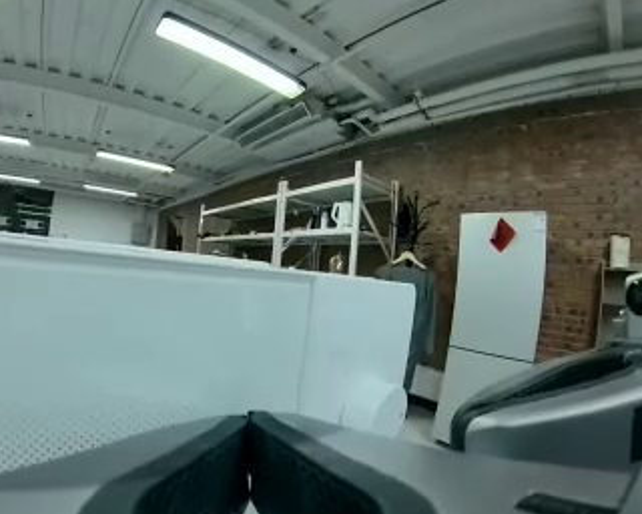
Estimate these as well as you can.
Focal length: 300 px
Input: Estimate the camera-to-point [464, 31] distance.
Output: 2.03 m.
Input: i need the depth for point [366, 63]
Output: 2.53 m.
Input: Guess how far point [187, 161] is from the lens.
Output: 4.33 m.
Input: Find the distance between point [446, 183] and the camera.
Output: 2.81 m.
